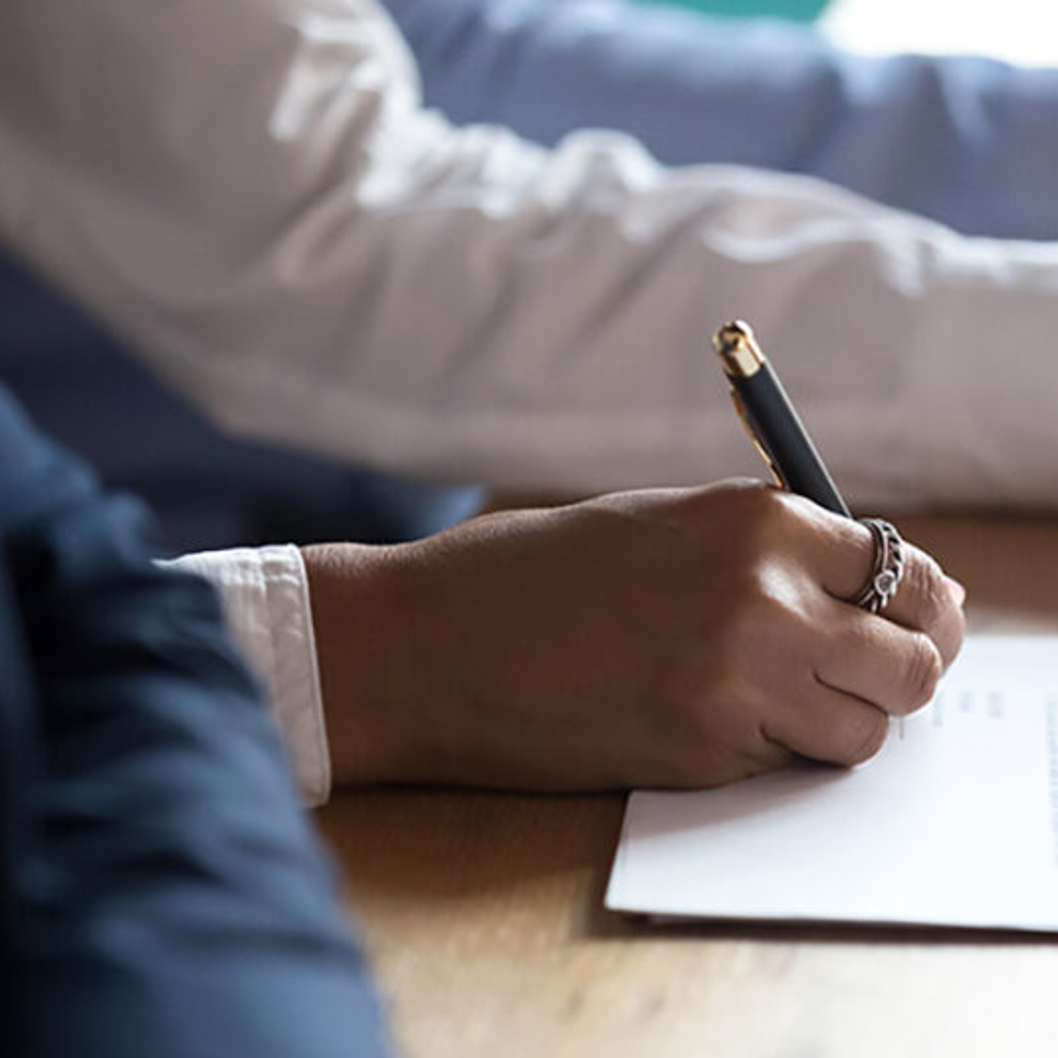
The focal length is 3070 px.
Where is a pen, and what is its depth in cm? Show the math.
Position in the image: (773, 419)
Edge pixels: (724, 325), (845, 516)
Span in the image = √((845 − 724)² + (516 − 325)²) = 226 px
Real span ≈ 4.6 cm
Depth = focal length × real span ÷ span in the image = 3070 × 4.6 ÷ 226 = 62.5 cm
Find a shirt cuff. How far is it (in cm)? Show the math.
Position in the image: (274, 646)
Edge pixels: (240, 549), (327, 799)
Span in the image = √((327 − 240)² + (799 − 549)²) = 265 px
Real span ≈ 5.3 cm
Depth = focal length × real span ÷ span in the image = 3070 × 5.3 ÷ 265 = 61.4 cm
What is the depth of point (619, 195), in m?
0.767
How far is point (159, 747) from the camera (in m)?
0.504
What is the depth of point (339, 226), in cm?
76.5
